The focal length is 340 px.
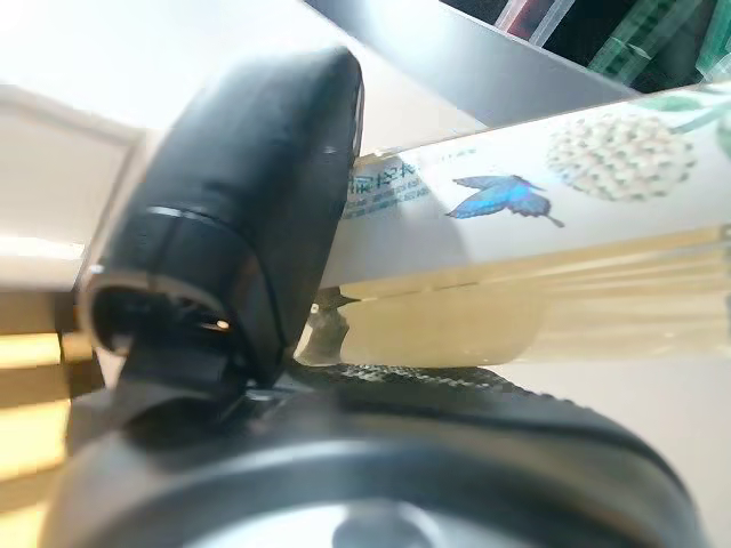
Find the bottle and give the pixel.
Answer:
(548, 275)

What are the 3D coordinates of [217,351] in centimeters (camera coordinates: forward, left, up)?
(6.0, 2.1, -1.4)

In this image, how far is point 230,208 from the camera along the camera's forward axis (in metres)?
0.056

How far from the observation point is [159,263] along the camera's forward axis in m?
0.052

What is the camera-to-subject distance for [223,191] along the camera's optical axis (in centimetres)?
5.7

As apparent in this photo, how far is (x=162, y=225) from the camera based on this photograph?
0.178 feet

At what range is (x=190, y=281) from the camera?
52 mm

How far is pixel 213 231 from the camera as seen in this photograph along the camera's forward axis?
0.178 feet

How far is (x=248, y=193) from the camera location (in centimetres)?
5.8

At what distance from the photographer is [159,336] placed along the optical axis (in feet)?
0.195
